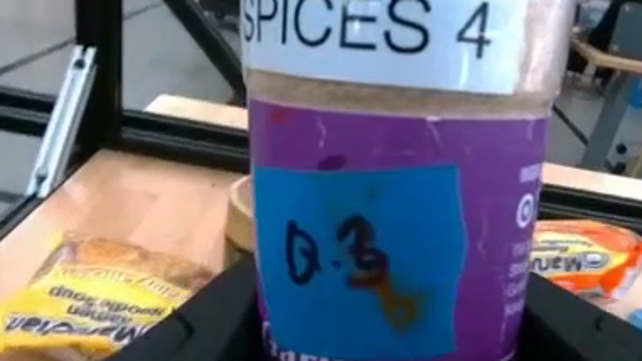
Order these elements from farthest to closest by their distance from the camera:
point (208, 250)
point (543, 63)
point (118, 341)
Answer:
1. point (208, 250)
2. point (118, 341)
3. point (543, 63)

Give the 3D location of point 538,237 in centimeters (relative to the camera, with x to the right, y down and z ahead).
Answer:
(18.2, 4.7, 45.6)

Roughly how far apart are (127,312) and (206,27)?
30.3 centimetres

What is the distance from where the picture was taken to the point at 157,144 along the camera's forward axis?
1.881 ft

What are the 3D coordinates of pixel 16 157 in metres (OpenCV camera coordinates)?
(-1.240, -0.093, 2.179)

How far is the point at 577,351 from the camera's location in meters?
0.064

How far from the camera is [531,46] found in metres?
0.060

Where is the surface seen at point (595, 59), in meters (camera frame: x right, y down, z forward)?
(1.001, -0.439, 1.977)

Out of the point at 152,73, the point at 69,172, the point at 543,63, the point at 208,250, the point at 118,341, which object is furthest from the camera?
the point at 152,73

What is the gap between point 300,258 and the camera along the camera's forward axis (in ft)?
0.218

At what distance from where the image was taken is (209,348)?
0.064 metres

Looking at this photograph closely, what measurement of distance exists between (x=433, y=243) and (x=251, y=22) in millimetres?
34

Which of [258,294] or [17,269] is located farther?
[17,269]

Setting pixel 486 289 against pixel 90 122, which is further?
pixel 90 122

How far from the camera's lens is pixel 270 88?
6.5 cm

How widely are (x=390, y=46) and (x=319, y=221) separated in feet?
0.071

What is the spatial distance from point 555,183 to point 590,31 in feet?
5.783

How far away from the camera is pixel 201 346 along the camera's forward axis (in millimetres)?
64

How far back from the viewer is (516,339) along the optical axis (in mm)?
74

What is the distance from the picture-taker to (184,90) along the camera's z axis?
2.871 meters

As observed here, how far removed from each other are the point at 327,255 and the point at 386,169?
0.50 inches

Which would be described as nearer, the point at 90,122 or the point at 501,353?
the point at 501,353

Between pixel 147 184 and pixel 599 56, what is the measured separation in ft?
6.363
